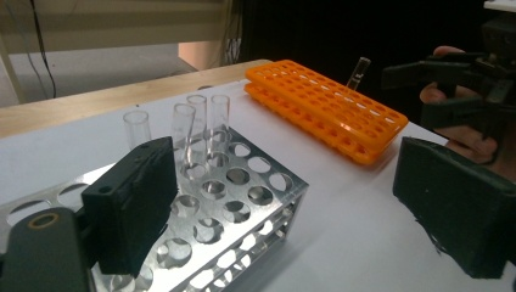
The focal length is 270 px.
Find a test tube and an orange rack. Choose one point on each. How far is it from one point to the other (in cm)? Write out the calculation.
Test tube: at (136, 117), depth ≈ 16.5 cm
Orange rack: at (346, 119), depth ≈ 36.2 cm
Gap in the image plane ≈ 19.8 cm
Depth gap = 36.2 − 16.5 = 19.7 cm
Straight-line distance = √(gap in the image plane² + depth gap²) = √(19.8² + 19.7²) = 27.9 cm
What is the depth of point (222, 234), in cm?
15.9
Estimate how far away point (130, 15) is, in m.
1.36
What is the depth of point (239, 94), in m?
0.47
